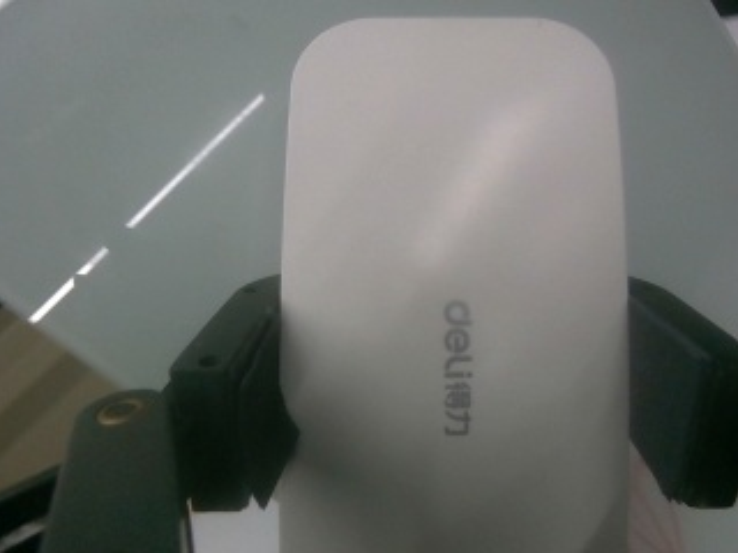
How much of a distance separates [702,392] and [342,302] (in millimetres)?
55

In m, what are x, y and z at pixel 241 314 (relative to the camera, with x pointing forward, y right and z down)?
(0.083, -0.021, 0.006)

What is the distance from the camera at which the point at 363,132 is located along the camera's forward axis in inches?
3.47

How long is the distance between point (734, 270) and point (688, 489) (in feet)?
0.464

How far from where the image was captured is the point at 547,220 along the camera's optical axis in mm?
84

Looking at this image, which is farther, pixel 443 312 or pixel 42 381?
pixel 42 381

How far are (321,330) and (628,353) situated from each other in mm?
53

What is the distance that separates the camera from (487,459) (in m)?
0.081

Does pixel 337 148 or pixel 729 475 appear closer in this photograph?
pixel 729 475

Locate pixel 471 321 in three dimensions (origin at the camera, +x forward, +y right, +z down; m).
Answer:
(0.083, 0.017, 0.007)

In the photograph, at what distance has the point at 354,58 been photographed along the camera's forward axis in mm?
90

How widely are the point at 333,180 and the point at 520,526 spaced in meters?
0.066

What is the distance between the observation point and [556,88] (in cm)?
8.7

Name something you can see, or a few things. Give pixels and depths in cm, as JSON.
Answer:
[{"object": "white eraser", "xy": [450, 286], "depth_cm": 8.3}]

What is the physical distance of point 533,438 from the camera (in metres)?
0.081

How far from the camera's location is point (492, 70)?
0.088m

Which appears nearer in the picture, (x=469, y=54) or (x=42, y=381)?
(x=469, y=54)

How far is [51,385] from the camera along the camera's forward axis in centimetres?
129.7
